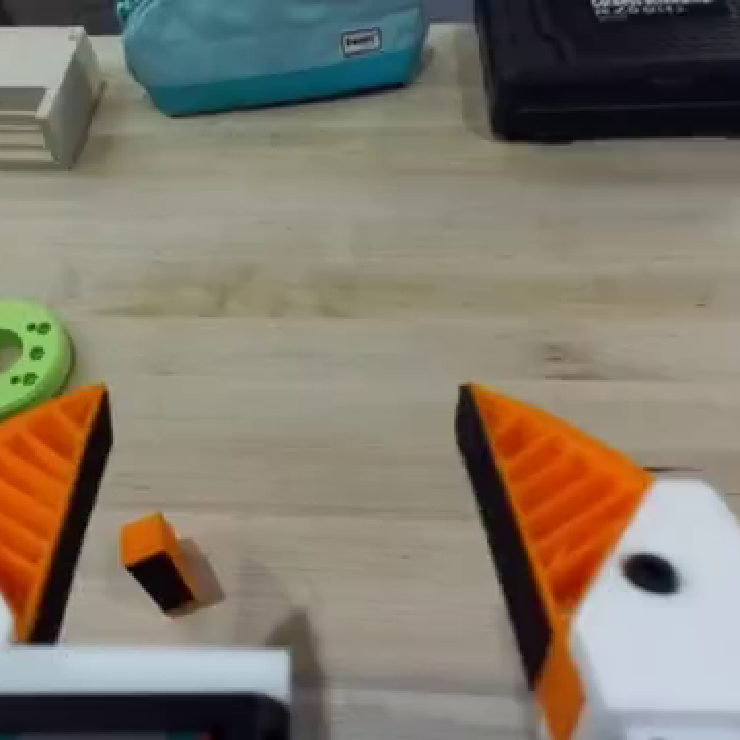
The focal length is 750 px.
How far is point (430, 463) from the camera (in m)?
0.437
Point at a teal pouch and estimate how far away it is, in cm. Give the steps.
Pixel: (227, 54)
Opposite edges: (128, 57), (420, 57)
Size in the image = 420 - 128 = 292 px
True size: about 23.1 cm
Depth = focal length * true size / size in the image = 750 * 23.1 / 292 = 59.3 cm
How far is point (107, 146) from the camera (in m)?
0.607
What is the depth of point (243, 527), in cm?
42.6
